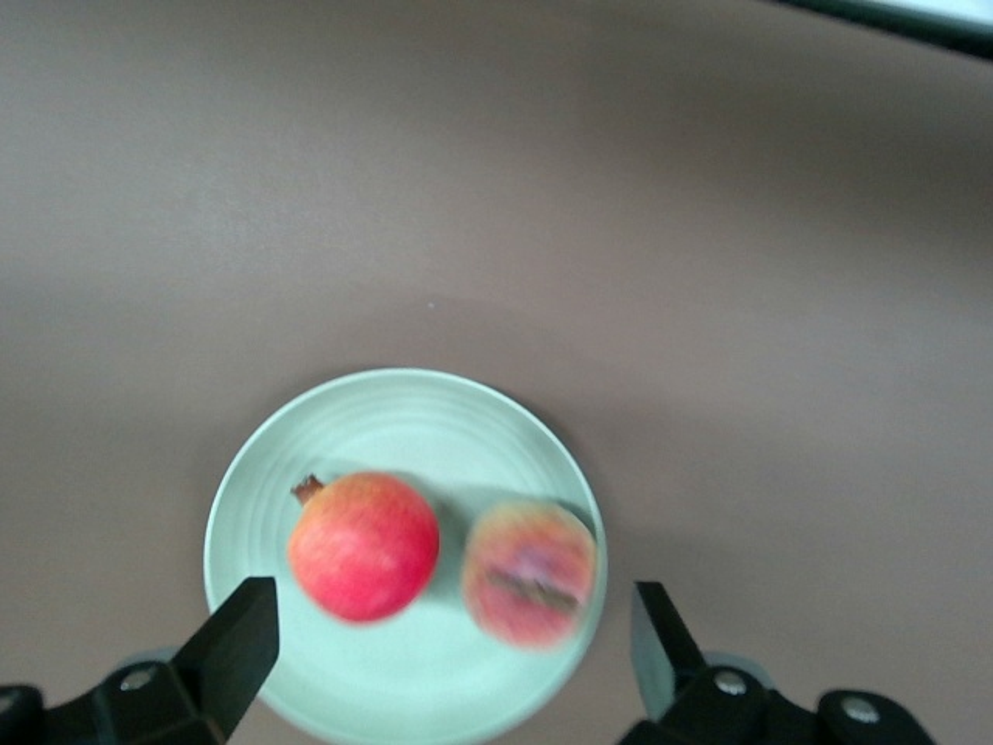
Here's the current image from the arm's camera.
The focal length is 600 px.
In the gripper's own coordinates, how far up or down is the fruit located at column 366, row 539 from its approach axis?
3.5 cm down
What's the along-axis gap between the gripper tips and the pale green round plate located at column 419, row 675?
18.9 cm
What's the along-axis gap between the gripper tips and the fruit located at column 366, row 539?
12.5 cm
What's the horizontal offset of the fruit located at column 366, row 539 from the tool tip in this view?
5.3 cm to the left
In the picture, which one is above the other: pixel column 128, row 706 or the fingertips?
the fingertips
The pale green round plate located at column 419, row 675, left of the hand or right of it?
left
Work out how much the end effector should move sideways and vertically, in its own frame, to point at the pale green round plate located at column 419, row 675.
3.7 cm to the left, then 14.9 cm down
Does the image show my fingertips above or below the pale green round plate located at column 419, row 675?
above
